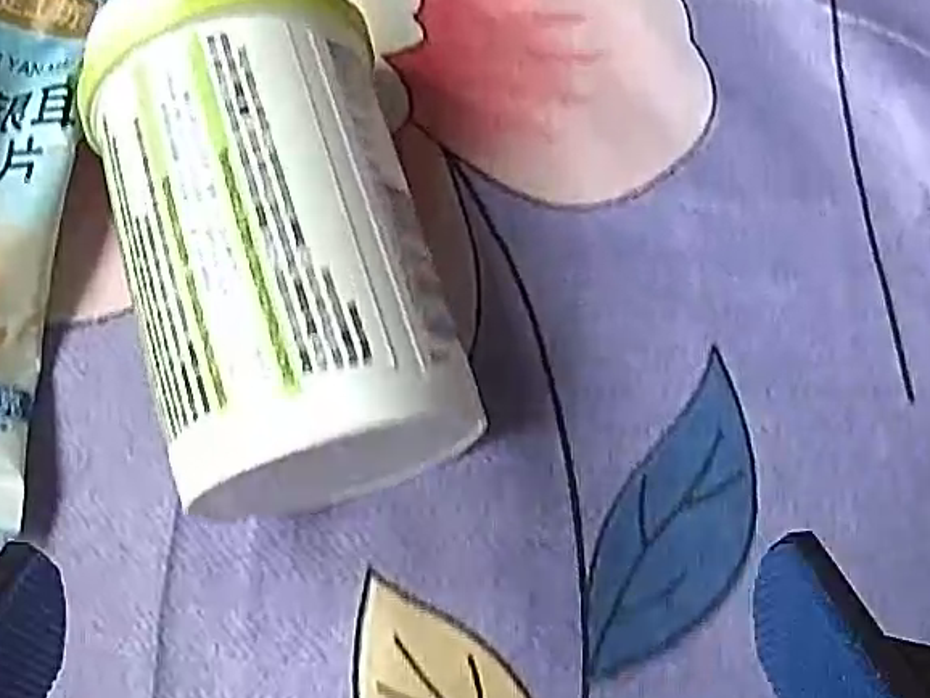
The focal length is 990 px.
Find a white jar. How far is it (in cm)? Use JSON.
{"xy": [306, 353], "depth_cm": 13.6}
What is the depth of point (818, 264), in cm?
18.4
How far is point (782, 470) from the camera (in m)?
0.170
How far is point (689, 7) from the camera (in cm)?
20.9
